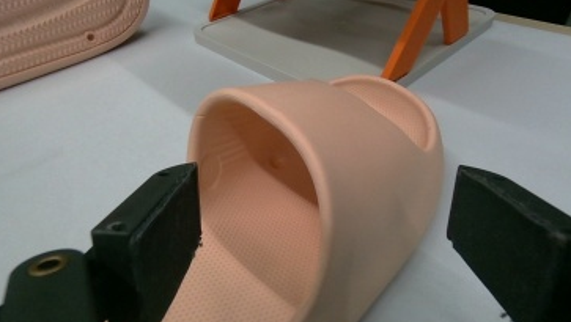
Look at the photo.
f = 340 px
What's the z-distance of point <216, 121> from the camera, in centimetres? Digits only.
15.9
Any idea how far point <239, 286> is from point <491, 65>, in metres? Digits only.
0.298
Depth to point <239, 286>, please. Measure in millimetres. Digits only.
151
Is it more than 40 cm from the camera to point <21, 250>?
No.
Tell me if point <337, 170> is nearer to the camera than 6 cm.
No.
